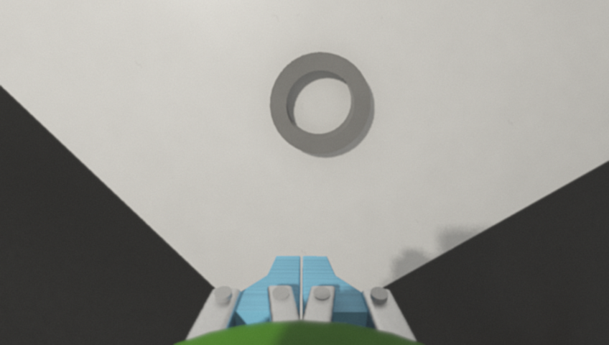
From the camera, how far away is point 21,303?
158.8 centimetres

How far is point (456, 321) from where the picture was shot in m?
1.678

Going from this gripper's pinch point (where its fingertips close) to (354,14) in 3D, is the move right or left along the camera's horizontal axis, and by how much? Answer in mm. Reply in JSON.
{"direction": "right", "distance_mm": 55}

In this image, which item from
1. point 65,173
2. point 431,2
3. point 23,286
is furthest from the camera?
point 23,286

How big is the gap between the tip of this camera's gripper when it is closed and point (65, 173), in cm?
159.1

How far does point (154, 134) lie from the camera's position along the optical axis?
0.389 metres

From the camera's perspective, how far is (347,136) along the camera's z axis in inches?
14.54

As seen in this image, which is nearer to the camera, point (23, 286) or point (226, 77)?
point (226, 77)

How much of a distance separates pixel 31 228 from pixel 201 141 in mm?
1540

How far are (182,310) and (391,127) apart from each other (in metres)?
1.619

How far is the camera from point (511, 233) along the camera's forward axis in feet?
4.873

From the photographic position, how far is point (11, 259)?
149.3cm

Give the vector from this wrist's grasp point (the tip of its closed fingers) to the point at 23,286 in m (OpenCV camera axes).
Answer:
(-1.366, 0.518, 1.444)

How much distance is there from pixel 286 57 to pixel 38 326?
2.082 m

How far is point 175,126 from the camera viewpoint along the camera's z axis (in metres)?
0.386

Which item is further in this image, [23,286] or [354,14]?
[23,286]

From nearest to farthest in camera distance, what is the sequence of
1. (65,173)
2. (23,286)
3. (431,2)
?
(431,2), (65,173), (23,286)

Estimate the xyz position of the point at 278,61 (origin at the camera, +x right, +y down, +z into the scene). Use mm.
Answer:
(-30, -126, 361)

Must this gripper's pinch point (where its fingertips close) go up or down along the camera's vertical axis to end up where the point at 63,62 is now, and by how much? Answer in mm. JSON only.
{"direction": "up", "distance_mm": 159}

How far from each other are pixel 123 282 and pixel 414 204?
62.83 inches

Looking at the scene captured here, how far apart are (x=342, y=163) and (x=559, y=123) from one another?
0.269 metres

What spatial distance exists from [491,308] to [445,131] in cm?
166.7

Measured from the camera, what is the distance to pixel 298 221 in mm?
437

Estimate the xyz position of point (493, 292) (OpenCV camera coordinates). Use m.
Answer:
(0.952, 0.604, 1.610)

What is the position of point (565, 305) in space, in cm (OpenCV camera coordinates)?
(135.0, 68.5, 164.9)

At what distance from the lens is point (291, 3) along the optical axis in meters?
0.340

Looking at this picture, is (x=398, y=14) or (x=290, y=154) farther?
(x=290, y=154)
